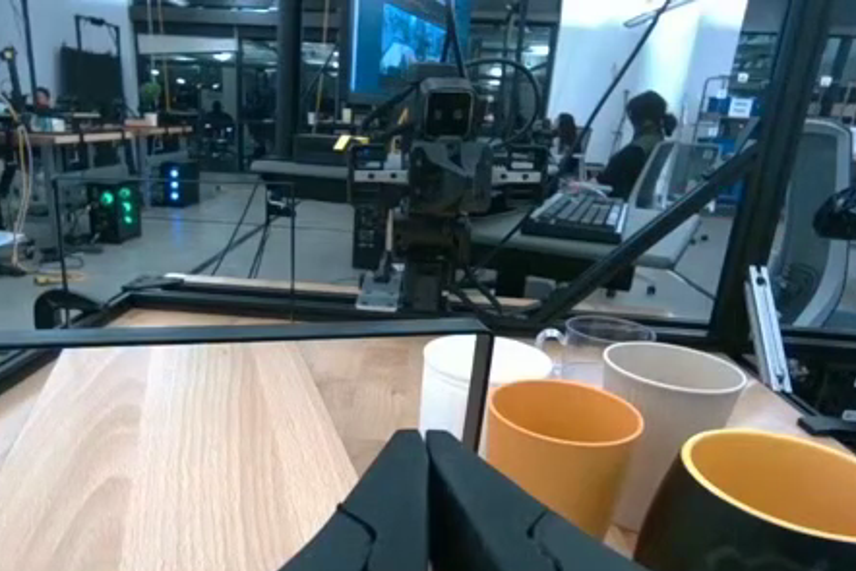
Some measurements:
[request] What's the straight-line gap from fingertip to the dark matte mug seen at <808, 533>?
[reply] About 20.5 cm.
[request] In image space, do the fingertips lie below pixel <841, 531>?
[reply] No.
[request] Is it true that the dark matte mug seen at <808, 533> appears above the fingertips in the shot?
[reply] No.
